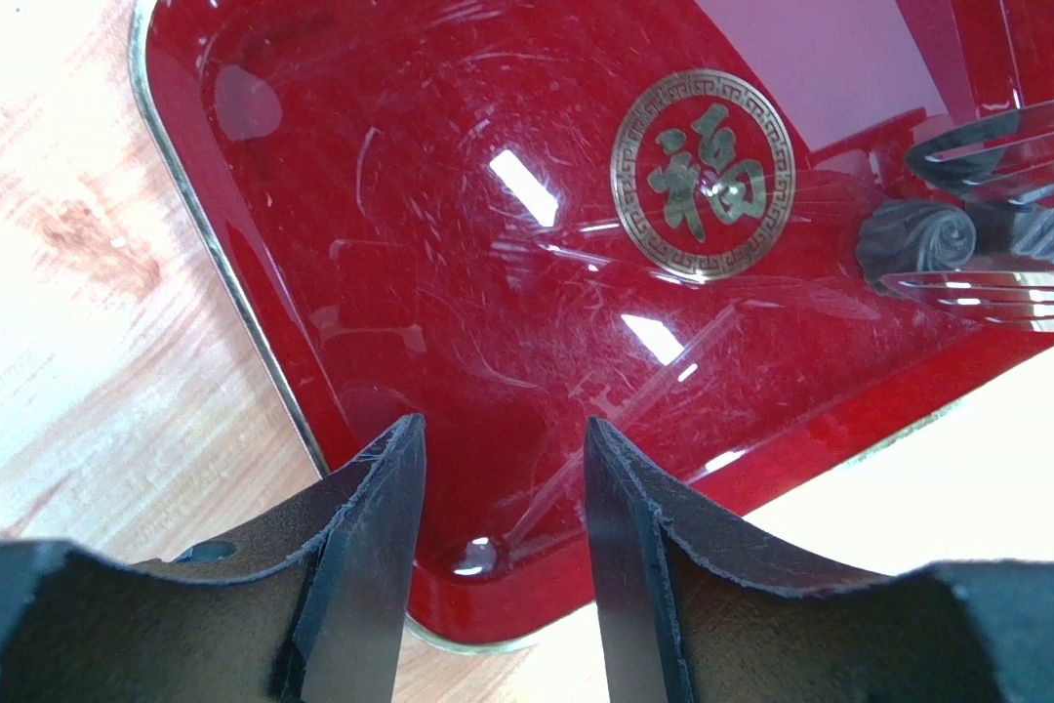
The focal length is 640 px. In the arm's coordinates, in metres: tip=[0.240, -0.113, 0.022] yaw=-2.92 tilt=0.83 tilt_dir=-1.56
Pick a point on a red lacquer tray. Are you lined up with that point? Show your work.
Red lacquer tray: pixel (534, 196)
Going straight down, the gripper lands at: (492, 427)
Offset right in the image ≈ 0.010 m
Offset up in the image ≈ 0.058 m
Image right, in the arm's axes = (cos(yaw), sin(yaw)) = (cos(-2.92), sin(-2.92)) = (-0.976, -0.220)
Image up, in the arm's axes = (-sin(yaw), cos(yaw)) = (0.220, -0.976)
Move = offset right * image right + offset up * image up = 0.010 * (-0.976, -0.220) + 0.058 * (0.220, -0.976) = (0.003, -0.059) m
Goal = tip + move = (0.240, -0.113) + (0.003, -0.059) = (0.243, -0.172) m
Distance to move = sqrt(0.003^2 + (-0.059)^2) = 0.059 m
Lined up (within 0.02 m)? 0.059 >= 0.02, so no
